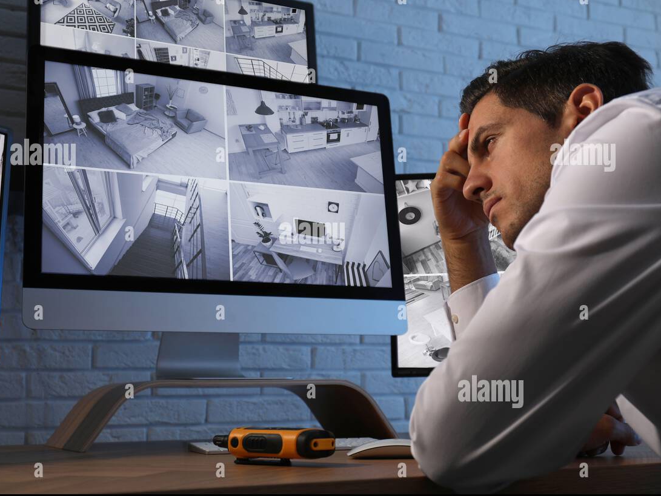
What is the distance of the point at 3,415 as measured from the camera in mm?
1594

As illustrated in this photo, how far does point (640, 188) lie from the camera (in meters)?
0.64

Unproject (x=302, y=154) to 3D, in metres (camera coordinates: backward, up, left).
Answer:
(-1.28, 0.17, 0.05)

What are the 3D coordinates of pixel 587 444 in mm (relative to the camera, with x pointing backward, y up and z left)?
(-862, -241, -317)

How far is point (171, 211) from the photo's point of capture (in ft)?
3.70

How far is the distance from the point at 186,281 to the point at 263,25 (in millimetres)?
1007

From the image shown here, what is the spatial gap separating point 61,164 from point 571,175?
2.52 ft

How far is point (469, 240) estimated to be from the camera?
1.19 metres

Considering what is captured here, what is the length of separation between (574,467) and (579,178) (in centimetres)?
32

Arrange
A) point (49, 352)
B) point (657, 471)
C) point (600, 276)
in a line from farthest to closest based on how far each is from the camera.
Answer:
point (49, 352) > point (657, 471) > point (600, 276)

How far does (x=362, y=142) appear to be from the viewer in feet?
4.44

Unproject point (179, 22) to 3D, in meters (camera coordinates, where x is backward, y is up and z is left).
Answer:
(-1.77, 0.57, 0.38)

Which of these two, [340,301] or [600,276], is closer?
[600,276]

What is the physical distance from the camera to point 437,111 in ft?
7.36

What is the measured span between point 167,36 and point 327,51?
524 millimetres

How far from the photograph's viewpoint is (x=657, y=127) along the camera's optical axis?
66 centimetres

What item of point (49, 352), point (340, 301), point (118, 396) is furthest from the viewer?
point (49, 352)

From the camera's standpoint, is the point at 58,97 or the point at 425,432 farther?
the point at 58,97

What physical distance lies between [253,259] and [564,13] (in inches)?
71.7

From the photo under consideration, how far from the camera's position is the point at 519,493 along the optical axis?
2.29 ft

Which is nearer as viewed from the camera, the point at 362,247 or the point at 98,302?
the point at 98,302

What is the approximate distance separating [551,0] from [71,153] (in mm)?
1947

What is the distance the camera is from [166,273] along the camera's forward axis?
110 cm
